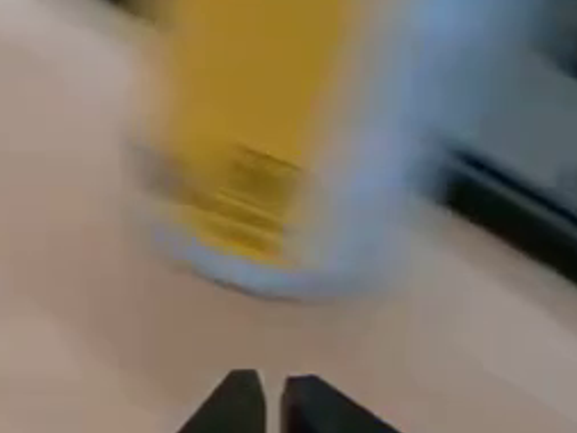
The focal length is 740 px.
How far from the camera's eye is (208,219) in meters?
0.254

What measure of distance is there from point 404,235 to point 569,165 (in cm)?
9.0

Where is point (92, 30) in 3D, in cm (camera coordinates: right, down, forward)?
(-10.2, -9.5, 38.2)

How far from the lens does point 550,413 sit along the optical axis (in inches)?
10.69

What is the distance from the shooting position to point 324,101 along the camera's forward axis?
22.1 cm

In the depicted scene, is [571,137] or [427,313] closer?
[427,313]

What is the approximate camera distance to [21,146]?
312 millimetres

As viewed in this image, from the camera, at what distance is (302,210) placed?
0.243m

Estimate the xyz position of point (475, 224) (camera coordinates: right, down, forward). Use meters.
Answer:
(0.079, 0.004, 0.333)

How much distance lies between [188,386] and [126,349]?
25 mm

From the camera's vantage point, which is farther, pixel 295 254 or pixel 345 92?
pixel 295 254

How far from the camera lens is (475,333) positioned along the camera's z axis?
290mm

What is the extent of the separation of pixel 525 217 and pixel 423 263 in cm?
5.0

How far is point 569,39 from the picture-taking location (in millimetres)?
427

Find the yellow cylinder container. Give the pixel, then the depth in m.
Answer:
(295, 67), 0.215 m

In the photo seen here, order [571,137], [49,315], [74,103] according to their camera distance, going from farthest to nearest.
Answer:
1. [571,137]
2. [74,103]
3. [49,315]

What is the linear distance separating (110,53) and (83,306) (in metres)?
0.159

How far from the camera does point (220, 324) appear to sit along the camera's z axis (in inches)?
10.57
